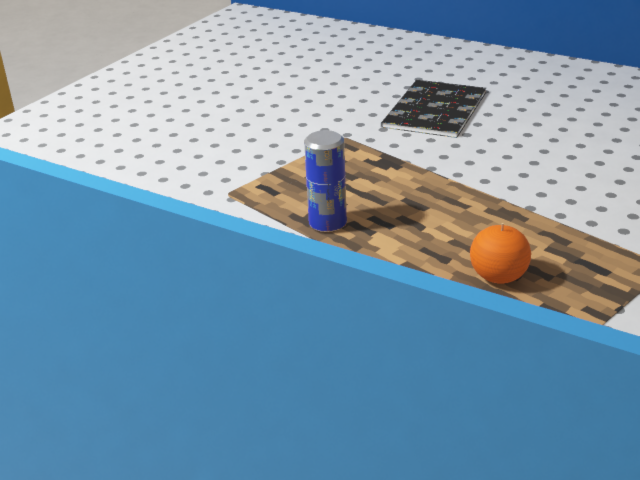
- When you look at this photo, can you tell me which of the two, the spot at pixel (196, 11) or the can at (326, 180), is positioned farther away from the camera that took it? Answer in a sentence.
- Seen from the camera, of the spot at pixel (196, 11) and the can at (326, 180) the further one is the spot at pixel (196, 11).
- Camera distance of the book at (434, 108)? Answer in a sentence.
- The photo places the book at (434, 108) at a depth of 1.6 meters.
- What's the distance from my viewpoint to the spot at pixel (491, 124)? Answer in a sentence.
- The spot at pixel (491, 124) has a depth from the camera of 1.5 meters.
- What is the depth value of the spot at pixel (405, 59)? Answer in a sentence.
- Looking through the camera, the spot at pixel (405, 59) is about 1.8 meters away.
